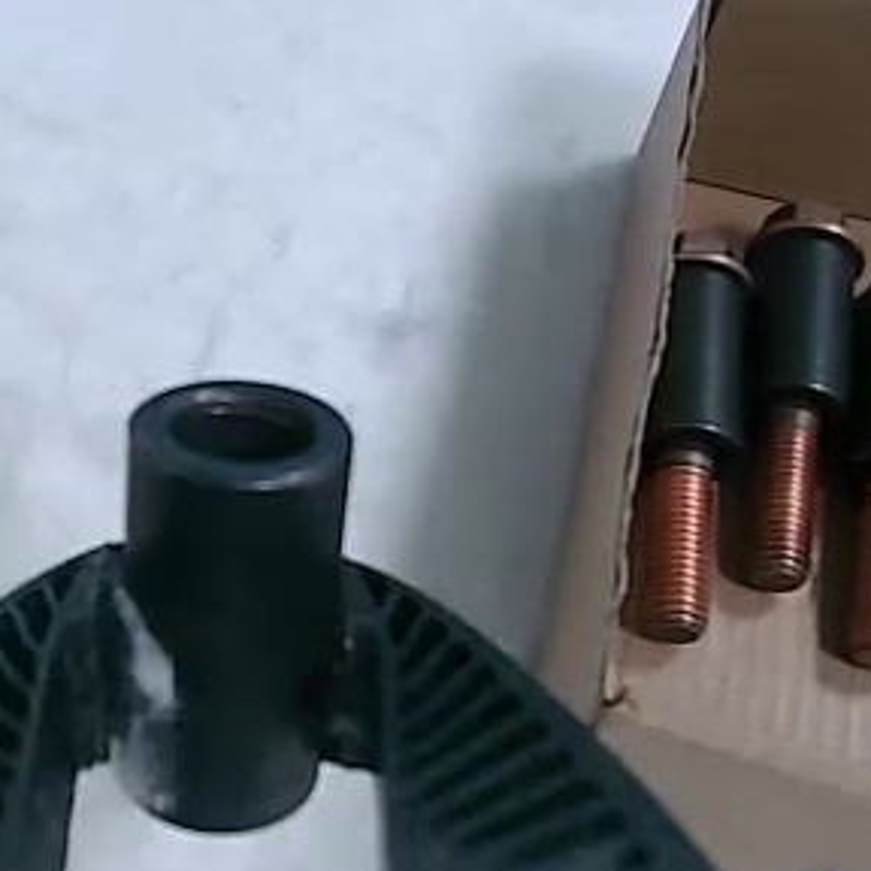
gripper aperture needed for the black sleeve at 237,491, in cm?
It's about 2.1 cm across.
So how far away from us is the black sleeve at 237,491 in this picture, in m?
Close to 0.115 m.
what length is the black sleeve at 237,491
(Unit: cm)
Best guess, 4.2 cm.
